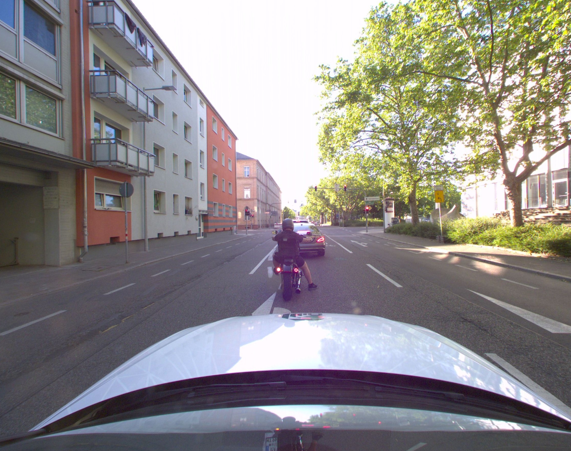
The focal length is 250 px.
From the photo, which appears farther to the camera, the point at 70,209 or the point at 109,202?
the point at 109,202

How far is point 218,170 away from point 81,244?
1681 cm

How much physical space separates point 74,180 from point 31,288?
194 inches

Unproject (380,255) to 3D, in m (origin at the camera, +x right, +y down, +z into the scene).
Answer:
(4.13, 1.27, 10.47)

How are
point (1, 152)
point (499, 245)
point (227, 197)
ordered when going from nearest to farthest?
point (1, 152) → point (499, 245) → point (227, 197)

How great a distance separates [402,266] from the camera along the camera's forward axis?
8.02 m

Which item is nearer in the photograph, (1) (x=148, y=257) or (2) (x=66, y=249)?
(2) (x=66, y=249)

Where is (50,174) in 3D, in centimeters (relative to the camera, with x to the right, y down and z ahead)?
(-856, -188, 951)

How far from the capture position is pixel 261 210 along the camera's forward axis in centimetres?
4946

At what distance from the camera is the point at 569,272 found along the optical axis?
6.31m

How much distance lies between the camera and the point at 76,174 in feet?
32.7

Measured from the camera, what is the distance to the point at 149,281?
23.2 feet

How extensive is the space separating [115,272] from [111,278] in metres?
1.10

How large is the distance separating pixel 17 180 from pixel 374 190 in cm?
4743

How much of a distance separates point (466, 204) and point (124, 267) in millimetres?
37716

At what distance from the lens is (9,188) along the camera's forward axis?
9629 mm

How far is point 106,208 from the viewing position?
11.7 meters

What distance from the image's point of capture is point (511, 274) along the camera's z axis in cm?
662

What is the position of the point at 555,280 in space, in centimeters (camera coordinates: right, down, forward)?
(683, 138, 590)

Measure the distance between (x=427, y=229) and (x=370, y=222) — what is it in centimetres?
3506

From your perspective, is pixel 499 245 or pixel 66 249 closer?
pixel 66 249

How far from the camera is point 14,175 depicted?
8.46 m

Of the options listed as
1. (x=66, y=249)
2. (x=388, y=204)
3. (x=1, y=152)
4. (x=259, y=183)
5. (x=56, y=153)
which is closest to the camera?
(x=1, y=152)
